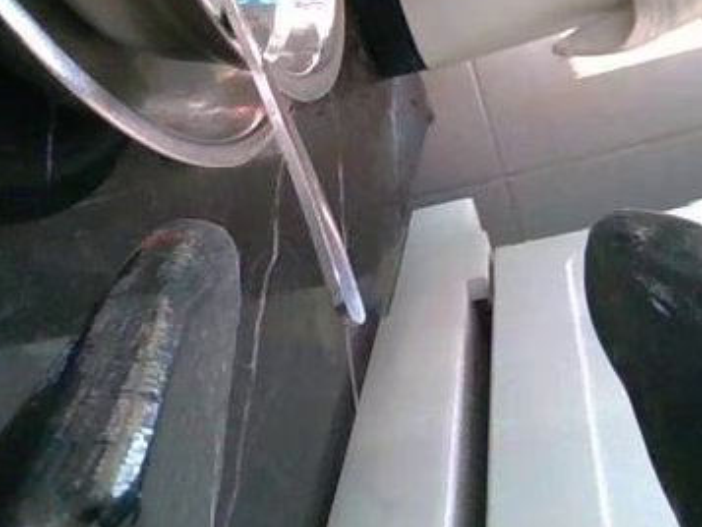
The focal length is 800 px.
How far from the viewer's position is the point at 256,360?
26.9 centimetres

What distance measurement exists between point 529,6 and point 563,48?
3.4cm

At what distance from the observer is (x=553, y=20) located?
0.493 meters

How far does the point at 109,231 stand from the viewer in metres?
0.196

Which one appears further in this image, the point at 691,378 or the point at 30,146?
the point at 30,146

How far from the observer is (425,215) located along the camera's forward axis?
62.6 centimetres

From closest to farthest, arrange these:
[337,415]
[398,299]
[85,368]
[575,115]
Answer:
1. [85,368]
2. [337,415]
3. [398,299]
4. [575,115]

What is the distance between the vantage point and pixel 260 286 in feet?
0.914

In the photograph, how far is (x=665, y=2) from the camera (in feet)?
1.503

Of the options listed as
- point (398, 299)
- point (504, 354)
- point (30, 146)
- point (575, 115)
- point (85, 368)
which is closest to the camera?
point (85, 368)

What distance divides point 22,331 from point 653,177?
2.078 feet

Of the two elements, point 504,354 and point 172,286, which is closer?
point 172,286

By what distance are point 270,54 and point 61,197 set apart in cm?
7.0

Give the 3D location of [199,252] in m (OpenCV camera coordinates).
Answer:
(-0.017, -0.001, 0.087)

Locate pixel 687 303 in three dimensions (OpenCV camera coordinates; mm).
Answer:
(32, 4, 76)

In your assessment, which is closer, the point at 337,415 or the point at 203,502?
the point at 203,502

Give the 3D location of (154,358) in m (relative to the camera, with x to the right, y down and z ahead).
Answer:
(-0.017, 0.008, 0.068)

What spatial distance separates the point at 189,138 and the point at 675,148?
2.023 ft

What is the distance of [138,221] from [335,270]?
0.308 ft

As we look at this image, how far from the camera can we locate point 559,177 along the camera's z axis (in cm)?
70.6

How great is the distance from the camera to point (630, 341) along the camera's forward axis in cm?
8.9

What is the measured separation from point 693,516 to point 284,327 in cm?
22.6

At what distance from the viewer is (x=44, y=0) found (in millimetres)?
163
